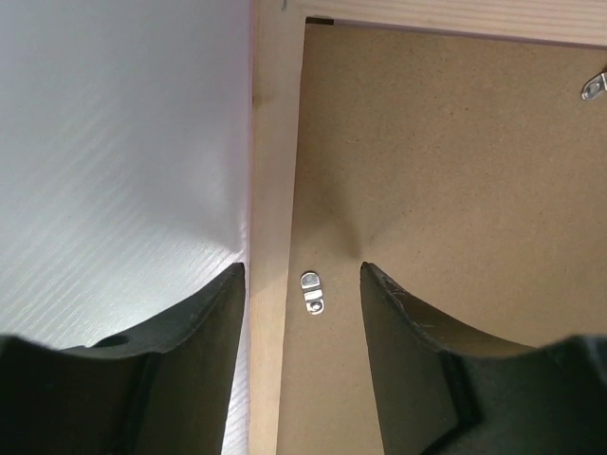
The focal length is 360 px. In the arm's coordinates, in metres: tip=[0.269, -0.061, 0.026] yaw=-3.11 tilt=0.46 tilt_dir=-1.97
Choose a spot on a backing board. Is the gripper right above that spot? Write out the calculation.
Backing board: at (455, 190)
Going straight down, the gripper lands at: (303, 257)
Error right in the picture ~ 0.067 m
Error up in the picture ~ 0.026 m
Picture right, in the arm's axes = (cos(yaw), sin(yaw)) = (cos(-3.11), sin(-3.11)) = (-1.000, -0.032)
Picture up, in the arm's axes = (-sin(yaw), cos(yaw)) = (0.032, -1.000)
Move = error right * picture right + error up * picture up = 0.067 * (-1.000, -0.032) + 0.026 * (0.032, -1.000) = (-0.066, -0.028) m
Goal = tip + move = (0.269, -0.061) + (-0.066, -0.028) = (0.203, -0.089) m
Distance to move = sqrt((-0.066)**2 + (-0.028)**2) = 0.072 m
Lined up (within 0.02 m)? 0.072 >= 0.02, so no
